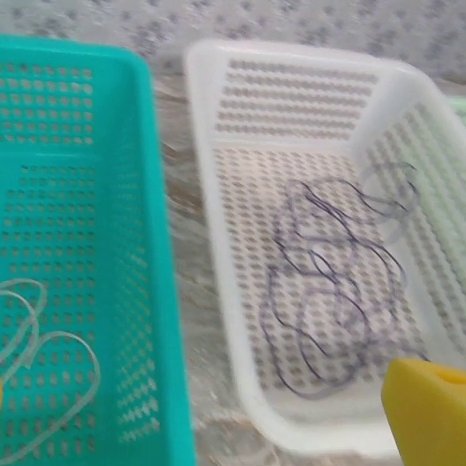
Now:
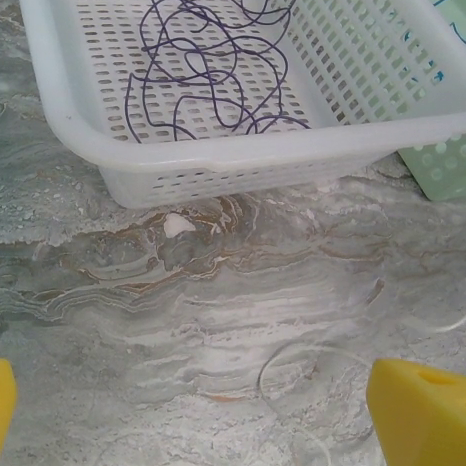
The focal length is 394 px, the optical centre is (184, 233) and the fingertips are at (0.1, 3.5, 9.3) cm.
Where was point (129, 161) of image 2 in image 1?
[296, 445]
